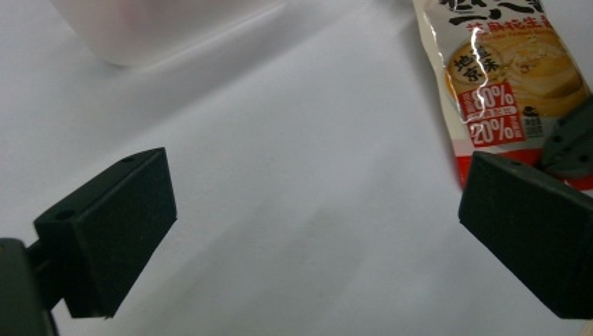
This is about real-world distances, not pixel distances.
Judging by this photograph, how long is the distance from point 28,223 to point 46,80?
0.275ft

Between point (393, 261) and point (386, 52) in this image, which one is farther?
point (386, 52)

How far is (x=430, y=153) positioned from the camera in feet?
0.489

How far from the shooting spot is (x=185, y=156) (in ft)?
0.480

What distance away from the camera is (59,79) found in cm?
16.7

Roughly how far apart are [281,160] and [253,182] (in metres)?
0.017

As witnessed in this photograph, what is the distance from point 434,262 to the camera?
12.5cm

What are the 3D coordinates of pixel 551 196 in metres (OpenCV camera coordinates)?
(0.054, 0.006, 0.064)

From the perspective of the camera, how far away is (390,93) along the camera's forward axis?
0.546 feet

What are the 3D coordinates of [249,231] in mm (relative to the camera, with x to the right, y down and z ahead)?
(-20, 27, 130)

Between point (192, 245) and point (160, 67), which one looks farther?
point (160, 67)

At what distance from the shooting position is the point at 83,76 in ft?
0.552

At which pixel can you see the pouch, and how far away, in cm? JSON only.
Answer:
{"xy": [505, 77], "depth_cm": 15.0}

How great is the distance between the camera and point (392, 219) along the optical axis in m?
0.133

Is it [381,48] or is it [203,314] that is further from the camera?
[381,48]

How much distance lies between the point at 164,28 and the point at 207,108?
50 mm

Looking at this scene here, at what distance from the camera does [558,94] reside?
143 mm

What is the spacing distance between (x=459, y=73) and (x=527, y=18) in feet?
0.167
